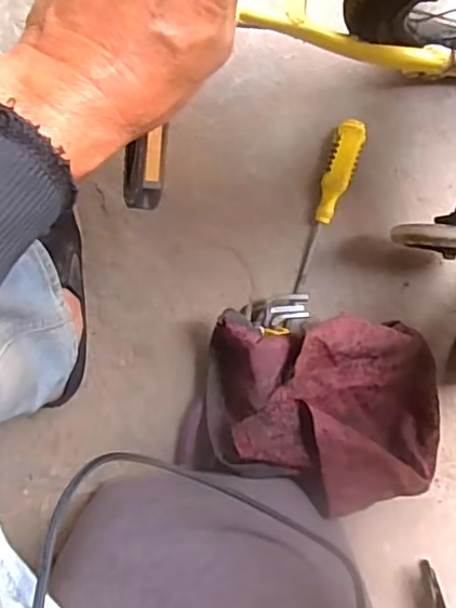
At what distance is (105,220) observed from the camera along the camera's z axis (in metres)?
0.668

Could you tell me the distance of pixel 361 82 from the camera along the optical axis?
633 mm

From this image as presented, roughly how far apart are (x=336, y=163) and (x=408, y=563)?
1.519ft

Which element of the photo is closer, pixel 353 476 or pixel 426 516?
pixel 353 476

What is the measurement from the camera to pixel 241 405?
0.651m

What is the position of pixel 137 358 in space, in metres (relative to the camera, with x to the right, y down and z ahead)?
(-0.103, 0.061, 0.696)

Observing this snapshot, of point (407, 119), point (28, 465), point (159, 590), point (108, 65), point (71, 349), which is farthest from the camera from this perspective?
point (28, 465)

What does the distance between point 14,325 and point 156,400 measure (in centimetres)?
25.2

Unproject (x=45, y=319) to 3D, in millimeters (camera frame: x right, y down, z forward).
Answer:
(-157, 13, 521)

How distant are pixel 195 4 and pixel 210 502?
0.495 metres

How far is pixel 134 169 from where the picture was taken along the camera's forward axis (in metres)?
0.506

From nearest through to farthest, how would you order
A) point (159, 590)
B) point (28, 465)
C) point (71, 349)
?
point (159, 590) < point (71, 349) < point (28, 465)

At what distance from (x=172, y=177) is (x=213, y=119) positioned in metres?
0.077

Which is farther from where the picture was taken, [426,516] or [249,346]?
[426,516]

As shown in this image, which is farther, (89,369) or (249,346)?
(89,369)

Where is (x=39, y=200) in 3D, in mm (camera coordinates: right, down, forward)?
(-65, -35, 203)

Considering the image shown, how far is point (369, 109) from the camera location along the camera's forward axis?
0.642m

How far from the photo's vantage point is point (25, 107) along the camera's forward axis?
20.1cm

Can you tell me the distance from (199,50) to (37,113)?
64 millimetres

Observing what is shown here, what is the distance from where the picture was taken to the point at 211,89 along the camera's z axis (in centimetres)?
63.8

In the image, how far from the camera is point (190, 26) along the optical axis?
20.9 cm

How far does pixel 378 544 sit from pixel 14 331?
50.1 centimetres

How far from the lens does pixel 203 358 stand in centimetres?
70.4
